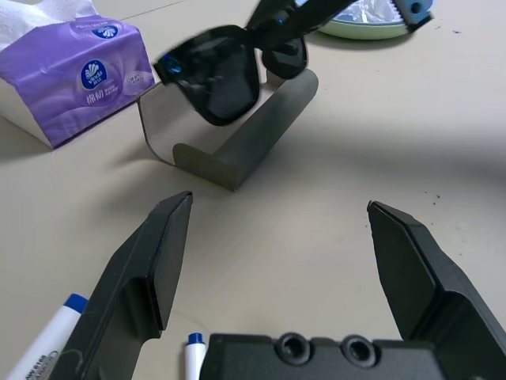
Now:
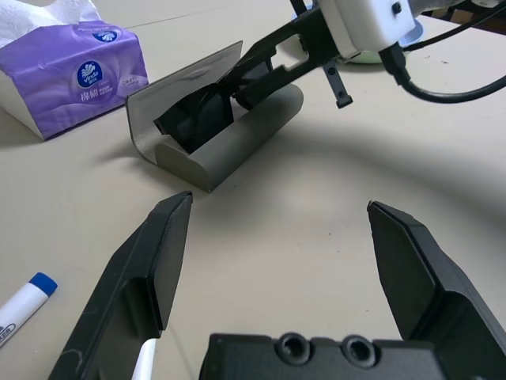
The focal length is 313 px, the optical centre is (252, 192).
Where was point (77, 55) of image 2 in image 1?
[80, 54]
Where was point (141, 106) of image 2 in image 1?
[153, 104]
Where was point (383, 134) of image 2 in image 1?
[404, 116]
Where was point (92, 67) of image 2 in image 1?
[96, 67]
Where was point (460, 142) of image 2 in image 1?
[485, 117]
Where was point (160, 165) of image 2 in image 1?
[179, 165]
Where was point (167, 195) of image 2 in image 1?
hidden
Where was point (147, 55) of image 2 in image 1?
[145, 48]
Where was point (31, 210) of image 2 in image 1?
[51, 225]
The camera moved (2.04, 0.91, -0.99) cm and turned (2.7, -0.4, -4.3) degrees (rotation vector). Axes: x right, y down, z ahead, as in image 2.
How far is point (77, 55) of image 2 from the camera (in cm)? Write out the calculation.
Match in image 1: (80, 54)
Lens distortion: small
Without the rotation = (80, 54) rotated by (-2.7, 0.4, 4.3) degrees = (96, 60)
Shift in x = 96 − 77 = 19 px
Pixels from centre = 96 − 252 = -156 px
Depth = (focal length × move right − pixels from centre × move ahead) / shift = (313 × 2.04 − (-156) × (-0.99)) / 19 = (638.52 − 154.44) / 19 = 484.08 / 19 = 25.5 cm
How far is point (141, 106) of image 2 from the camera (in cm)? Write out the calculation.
Match in image 1: (153, 104)
Lens distortion: small
Without the rotation = (153, 104) rotated by (-2.7, 0.4, 4.3) degrees = (163, 113)
Shift in x = 163 − 141 = 22 px
Pixels from centre = 163 − 252 = -89 px
Depth = (focal length × move right − pixels from centre × move ahead) / shift = (313 × 2.04 − (-89) × (-0.99)) / 22 = (638.52 − 88.11) / 22 = 550.41 / 22 = 25.0 cm
